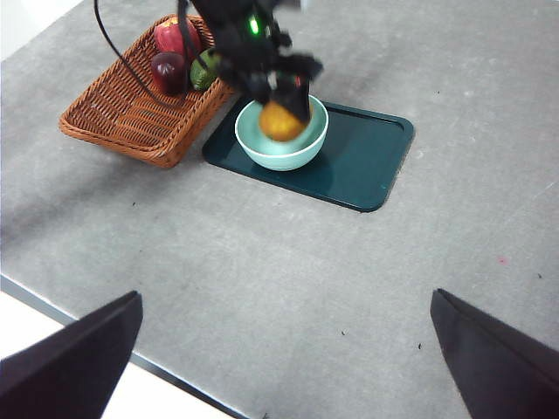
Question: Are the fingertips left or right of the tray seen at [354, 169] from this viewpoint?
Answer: left

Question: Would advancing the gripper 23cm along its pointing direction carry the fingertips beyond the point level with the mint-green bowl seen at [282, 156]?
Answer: nope

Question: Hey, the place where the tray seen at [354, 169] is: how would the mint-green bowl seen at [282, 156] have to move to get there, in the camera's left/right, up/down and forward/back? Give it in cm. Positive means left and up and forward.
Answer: [-9.3, -1.2, 3.8]

